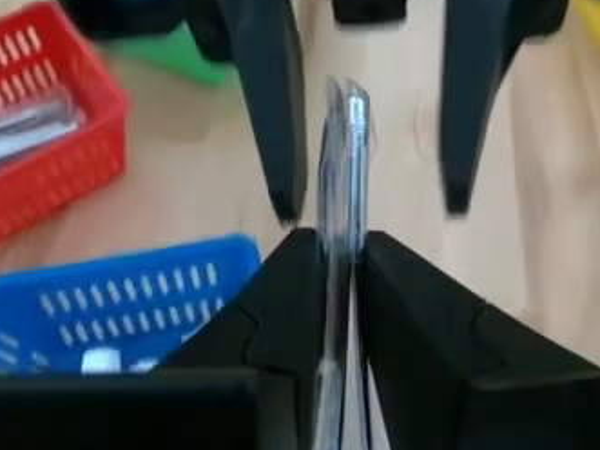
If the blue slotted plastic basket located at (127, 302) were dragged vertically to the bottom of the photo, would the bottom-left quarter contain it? Yes.
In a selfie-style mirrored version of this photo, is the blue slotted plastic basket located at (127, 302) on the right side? Yes.
